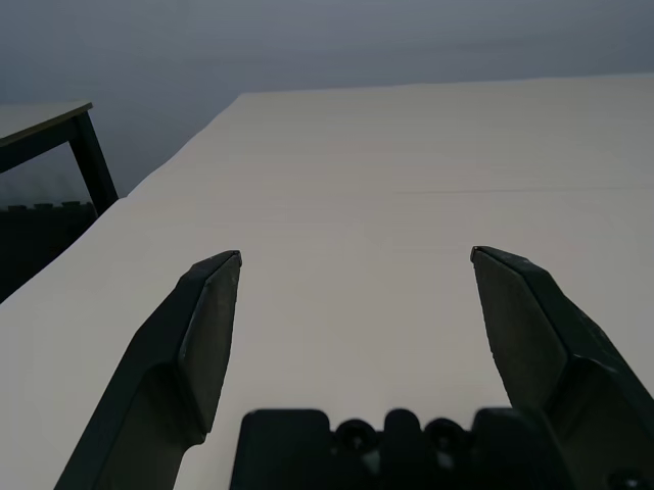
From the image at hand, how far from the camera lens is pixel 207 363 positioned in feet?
0.303

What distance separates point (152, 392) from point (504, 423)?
62 mm

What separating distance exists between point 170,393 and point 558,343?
7.7 cm

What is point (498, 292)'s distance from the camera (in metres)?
0.107

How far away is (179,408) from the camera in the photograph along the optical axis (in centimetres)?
8.3

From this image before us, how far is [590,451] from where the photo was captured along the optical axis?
7.5 centimetres

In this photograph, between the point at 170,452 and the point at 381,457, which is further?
the point at 170,452

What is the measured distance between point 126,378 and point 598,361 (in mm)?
86

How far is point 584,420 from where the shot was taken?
0.077 metres

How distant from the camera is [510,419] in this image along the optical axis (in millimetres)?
63

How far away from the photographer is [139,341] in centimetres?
8.1

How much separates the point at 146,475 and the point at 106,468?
1.4cm

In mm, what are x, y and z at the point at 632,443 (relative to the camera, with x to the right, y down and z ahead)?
(50, 32, 66)

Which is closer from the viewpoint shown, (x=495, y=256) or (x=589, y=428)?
(x=589, y=428)

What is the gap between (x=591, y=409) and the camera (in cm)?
7.5

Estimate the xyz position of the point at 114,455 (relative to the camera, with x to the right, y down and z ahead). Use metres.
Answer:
(-0.033, 0.033, 0.062)

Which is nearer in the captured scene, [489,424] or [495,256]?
[489,424]

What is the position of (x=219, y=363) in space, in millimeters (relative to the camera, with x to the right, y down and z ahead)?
(-27, 29, 102)

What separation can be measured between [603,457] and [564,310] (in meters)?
0.028

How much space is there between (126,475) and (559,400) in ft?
0.265

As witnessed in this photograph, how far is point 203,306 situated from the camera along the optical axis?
9.3 centimetres
